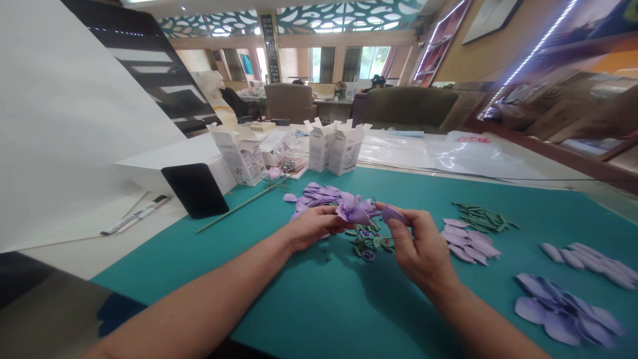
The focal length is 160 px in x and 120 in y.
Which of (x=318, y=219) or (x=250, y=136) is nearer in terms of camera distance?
(x=318, y=219)

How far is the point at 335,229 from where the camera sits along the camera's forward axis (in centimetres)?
30.5

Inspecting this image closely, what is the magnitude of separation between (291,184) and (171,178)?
287 mm

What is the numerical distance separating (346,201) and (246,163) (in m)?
0.311

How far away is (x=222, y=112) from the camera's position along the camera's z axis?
2.830ft

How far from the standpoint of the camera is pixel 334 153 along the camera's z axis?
0.509 metres

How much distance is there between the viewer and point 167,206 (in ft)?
1.385

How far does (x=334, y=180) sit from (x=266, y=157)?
0.857ft

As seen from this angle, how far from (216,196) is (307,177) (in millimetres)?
282

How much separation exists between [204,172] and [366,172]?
1.661 feet

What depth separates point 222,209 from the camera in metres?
0.390

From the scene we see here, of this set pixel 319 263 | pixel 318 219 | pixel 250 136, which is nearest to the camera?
pixel 318 219

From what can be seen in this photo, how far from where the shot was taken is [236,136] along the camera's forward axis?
445 millimetres

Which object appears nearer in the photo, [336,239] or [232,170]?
[336,239]

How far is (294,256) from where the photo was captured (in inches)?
11.67

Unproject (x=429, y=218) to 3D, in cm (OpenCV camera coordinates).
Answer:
(13.8, 6.2, 19.3)

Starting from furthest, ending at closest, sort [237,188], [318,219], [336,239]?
[237,188], [336,239], [318,219]

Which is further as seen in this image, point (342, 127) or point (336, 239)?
point (342, 127)

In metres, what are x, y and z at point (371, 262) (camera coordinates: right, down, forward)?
(0.101, 0.208, 0.296)

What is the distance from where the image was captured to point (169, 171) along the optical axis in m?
0.323

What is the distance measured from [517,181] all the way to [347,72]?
6.452 metres

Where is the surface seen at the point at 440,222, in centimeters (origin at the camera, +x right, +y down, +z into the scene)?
(30.1, 13.8, 38.5)

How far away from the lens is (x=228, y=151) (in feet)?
1.325
